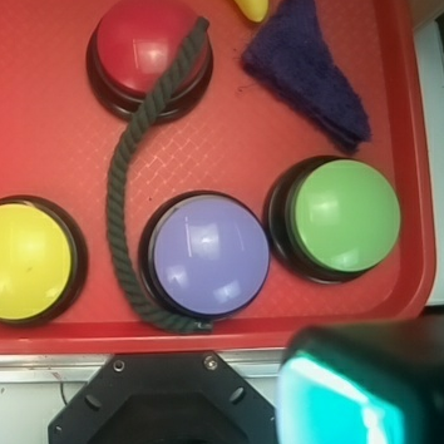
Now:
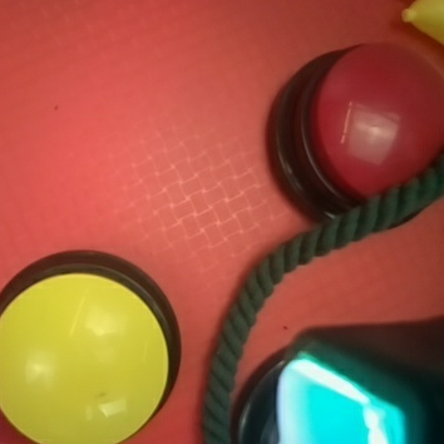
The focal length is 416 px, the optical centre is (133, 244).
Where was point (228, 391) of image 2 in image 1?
[127, 253]
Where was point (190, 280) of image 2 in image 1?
[76, 193]
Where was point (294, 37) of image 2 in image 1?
[84, 15]
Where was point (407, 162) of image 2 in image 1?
[163, 62]
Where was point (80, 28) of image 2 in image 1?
out of view
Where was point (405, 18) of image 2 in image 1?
out of view
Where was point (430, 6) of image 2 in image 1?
out of view
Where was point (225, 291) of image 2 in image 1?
[101, 191]
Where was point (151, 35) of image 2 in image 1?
out of view
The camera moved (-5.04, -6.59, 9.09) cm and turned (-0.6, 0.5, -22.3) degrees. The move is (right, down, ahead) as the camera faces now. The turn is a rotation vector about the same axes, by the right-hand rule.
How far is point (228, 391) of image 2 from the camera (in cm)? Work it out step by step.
In image 1: (127, 253)
Lens distortion: small
With the camera's turn undone = (127, 253) rotated by (0.6, -0.5, 22.3) degrees = (121, 245)
Shift in y = 245 − 391 = -146 px
Pixels from centre = 245 − 244 = 1 px
Depth = (focal length × move down − pixels from centre × move ahead) / shift = (416 × (-6.59) − 1 × 9.09) / (-146) = (-2741.44 − 9.09) / (-146) = -2750.53 / (-146) = 18.8 cm
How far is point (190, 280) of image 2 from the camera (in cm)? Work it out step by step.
In image 1: (76, 193)
Lens distortion: small
With the camera's turn undone = (76, 193) rotated by (0.6, -0.5, 22.3) degrees = (97, 170)
Shift in y = 170 − 280 = -110 px
Pixels from centre = 170 − 244 = -74 px
Depth = (focal length × move down − pixels from centre × move ahead) / shift = (416 × (-6.59) − (-74) × 9.09) / (-110) = (-2741.44 − (-672.66)) / (-110) = -2068.78 / (-110) = 18.8 cm
